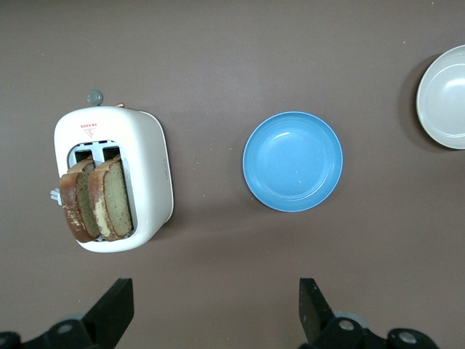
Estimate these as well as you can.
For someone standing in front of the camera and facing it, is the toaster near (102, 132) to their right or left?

right

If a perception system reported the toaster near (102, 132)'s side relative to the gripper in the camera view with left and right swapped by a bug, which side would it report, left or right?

right

